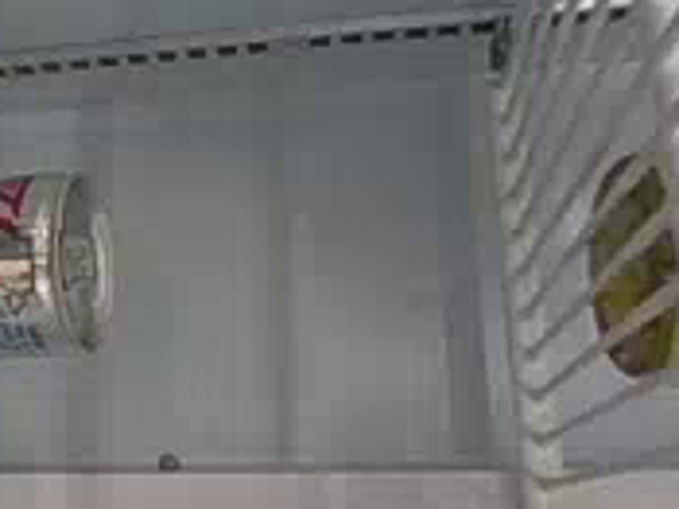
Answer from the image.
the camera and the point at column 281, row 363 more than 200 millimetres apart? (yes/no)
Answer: Yes
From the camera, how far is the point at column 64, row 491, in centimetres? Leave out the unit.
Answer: 35.2
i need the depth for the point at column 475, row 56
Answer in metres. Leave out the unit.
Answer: 0.400
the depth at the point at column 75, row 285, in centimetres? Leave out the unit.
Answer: 22.0
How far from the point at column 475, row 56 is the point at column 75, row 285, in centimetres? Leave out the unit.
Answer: 24.2
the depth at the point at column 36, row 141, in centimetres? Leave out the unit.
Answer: 41.4
